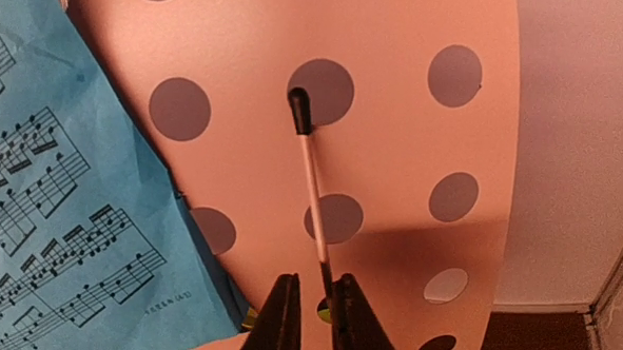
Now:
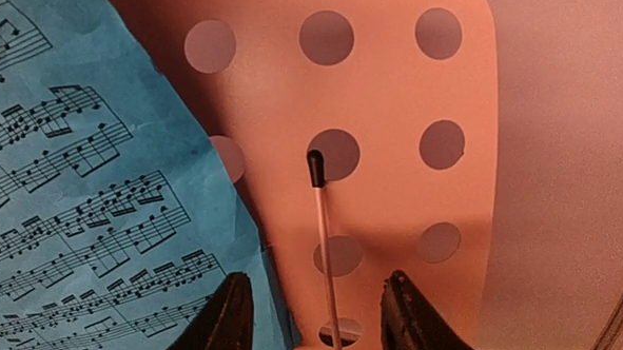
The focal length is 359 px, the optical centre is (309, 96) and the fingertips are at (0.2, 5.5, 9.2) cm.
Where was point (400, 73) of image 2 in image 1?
out of view
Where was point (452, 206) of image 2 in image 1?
[469, 152]
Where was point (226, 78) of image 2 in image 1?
[181, 4]
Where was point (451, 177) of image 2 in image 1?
[467, 116]
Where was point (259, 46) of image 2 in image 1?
out of view
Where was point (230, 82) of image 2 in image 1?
[186, 9]
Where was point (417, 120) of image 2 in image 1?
[424, 46]
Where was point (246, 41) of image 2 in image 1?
out of view
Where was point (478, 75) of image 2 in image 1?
out of view
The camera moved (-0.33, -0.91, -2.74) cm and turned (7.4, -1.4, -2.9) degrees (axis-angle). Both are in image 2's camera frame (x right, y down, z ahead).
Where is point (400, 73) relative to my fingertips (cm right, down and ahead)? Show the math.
Match in image 1: out of view, so can't triangulate
Estimated depth ≈ 13.1 cm
Right of the camera = (x - centre x) * depth / focal length = (400 - 309) * 13.1 / 359 = 3.3 cm
Down from the camera = (y - centre y) * depth / focal length = (73 - 96) * 13.1 / 359 = -0.8 cm
Offset = (right, down, depth) - fingertips = (3.3, -0.8, 13.1) - (0.2, 5.5, 9.2) = (3.1, -6.3, 3.9) cm
Between the fingers? no
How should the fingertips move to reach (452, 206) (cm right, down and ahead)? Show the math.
Match in image 1: (469, 152)
Lens distortion: too large to triangulate
Estimated depth ≈ 13.7 cm
Right of the camera ≈ 6.0 cm
Down from the camera ≈ 4.6 cm
Offset = (right, down, depth) - fingertips = (6.0, 4.6, 13.7) - (0.2, 5.5, 9.2) = (5.8, -0.9, 4.5) cm
Between the fingers? no
